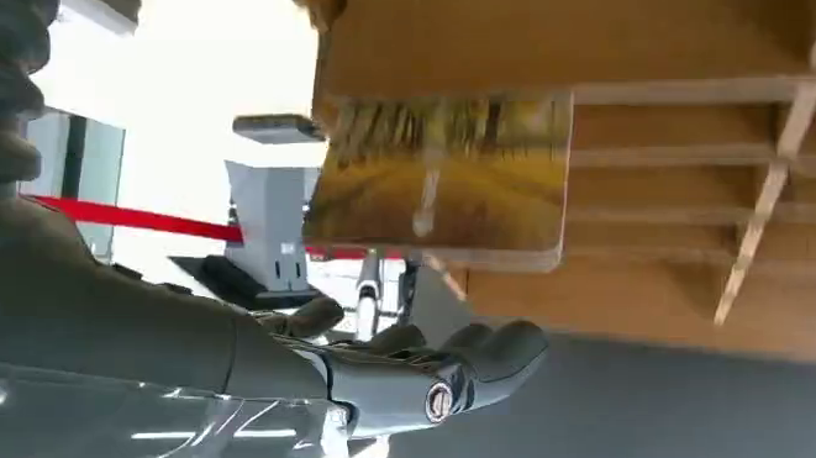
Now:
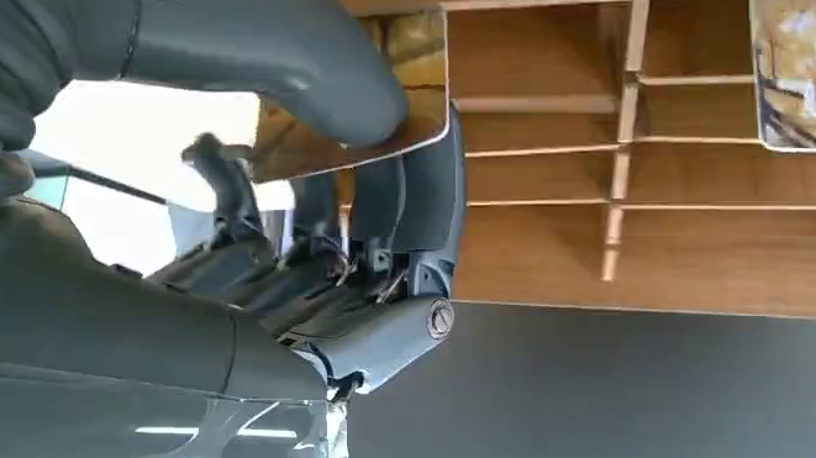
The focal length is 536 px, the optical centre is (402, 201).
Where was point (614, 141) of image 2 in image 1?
[750, 209]
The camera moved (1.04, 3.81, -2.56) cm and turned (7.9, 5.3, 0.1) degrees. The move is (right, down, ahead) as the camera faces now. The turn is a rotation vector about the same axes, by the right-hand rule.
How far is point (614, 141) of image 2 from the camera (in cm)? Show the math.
In image 1: (750, 209)
Lens distortion: small
Corrected for the turn = (750, 209) rotated by (-7.9, -5.3, -0.1) degrees = (687, 281)
Shift in y = 281 - 141 = 140 px
Pixels from centre = 281 - 201 = 80 px
Depth = (focal length * move down - pixels from centre * move ahead) / shift = (536 * 3.81 - 80 * (-2.56)) / 140 = (2042.16 - (-204.8)) / 140 = 2246.96 / 140 = 16.0 cm
